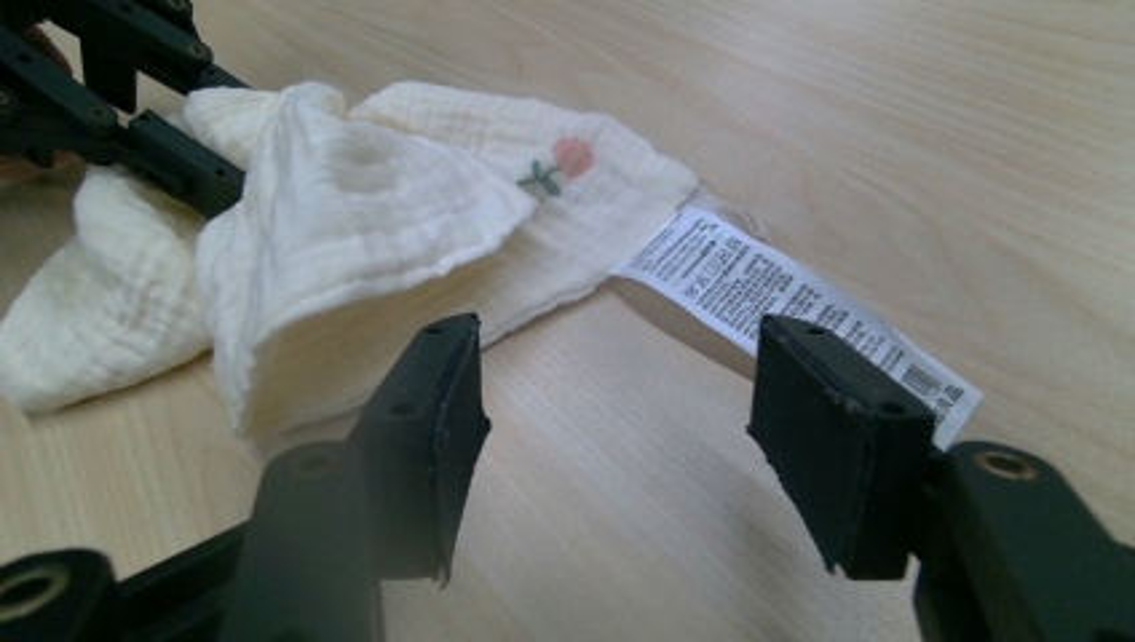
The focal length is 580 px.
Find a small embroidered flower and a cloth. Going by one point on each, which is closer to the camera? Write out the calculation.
Small embroidered flower: at (574, 153), depth ~ 20.1 cm
Cloth: at (443, 201), depth ~ 16.3 cm
Compare the depths: 16.3 < 20.1
Closer to the camera: cloth
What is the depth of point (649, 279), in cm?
16.5
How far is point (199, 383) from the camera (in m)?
0.179
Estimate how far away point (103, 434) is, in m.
0.176
